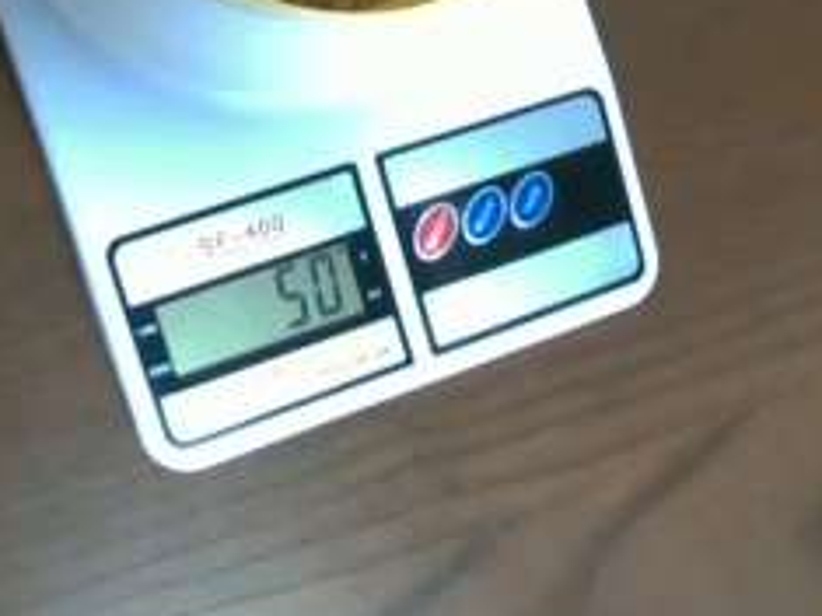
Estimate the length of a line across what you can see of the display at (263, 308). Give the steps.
Physical span ≈ 5.0 cm
Edge pixels: (170, 340), (356, 278)
Span in pixels = sqrt((356 - 170)^2 + (340 - 278)^2) = 196 px
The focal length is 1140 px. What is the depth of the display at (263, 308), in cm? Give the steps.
Depth = focal length * physical span / span in pixels = 1140 * 5.0 / 196 = 29.1 cm
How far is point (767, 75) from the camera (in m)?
0.349
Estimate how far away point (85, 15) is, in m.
0.259
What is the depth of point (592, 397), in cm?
32.8
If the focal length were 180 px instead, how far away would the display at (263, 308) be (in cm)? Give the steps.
Depth = focal length * physical span / span in pixels = 180 * 5.0 / 196 = 4.6 cm
